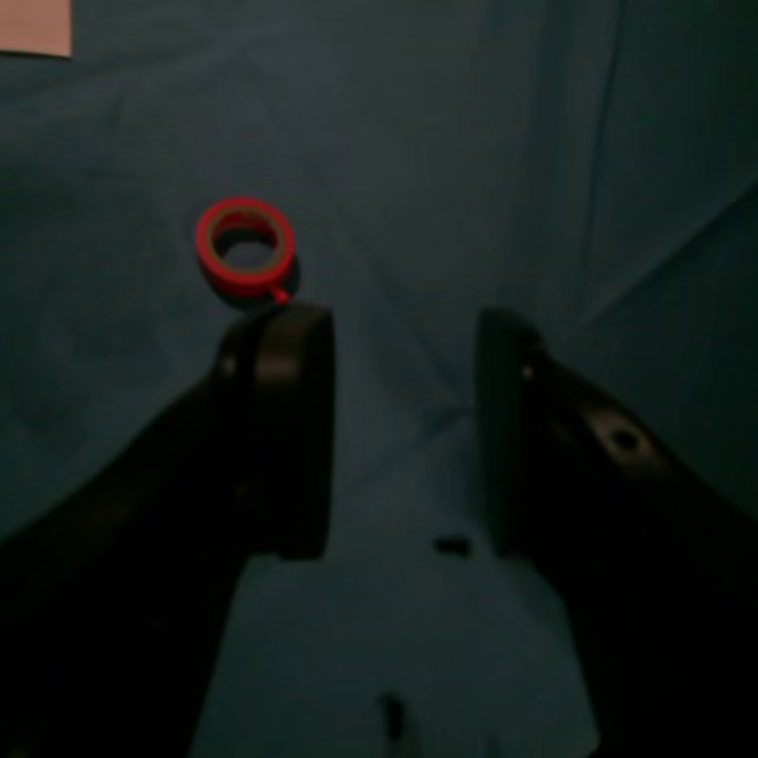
Set the gripper width for the red tape roll: how wide is it? In metres, please. Just the number. Answer: 0.044
What depth would a depth sensor at the camera report for the red tape roll? In metres, please. Just the number. Answer: 0.276
